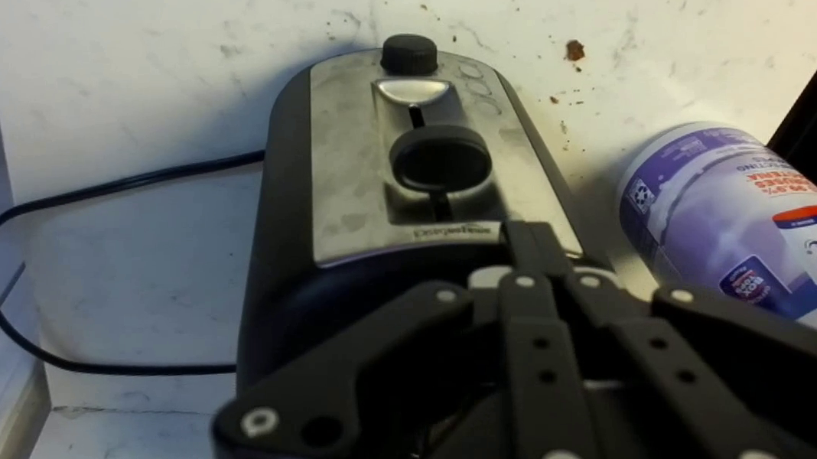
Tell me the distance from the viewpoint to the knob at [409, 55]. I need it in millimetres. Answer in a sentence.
The depth of the knob at [409, 55] is 276 mm.
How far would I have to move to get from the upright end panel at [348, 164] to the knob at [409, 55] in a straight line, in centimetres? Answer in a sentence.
The segment joining the upright end panel at [348, 164] and the knob at [409, 55] has a length of 7.9 cm.
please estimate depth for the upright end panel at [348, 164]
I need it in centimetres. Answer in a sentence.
The z-distance from the camera to the upright end panel at [348, 164] is 22.6 cm.
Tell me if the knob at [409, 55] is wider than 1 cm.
yes
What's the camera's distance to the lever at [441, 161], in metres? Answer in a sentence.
The z-distance from the camera to the lever at [441, 161] is 0.206 m.
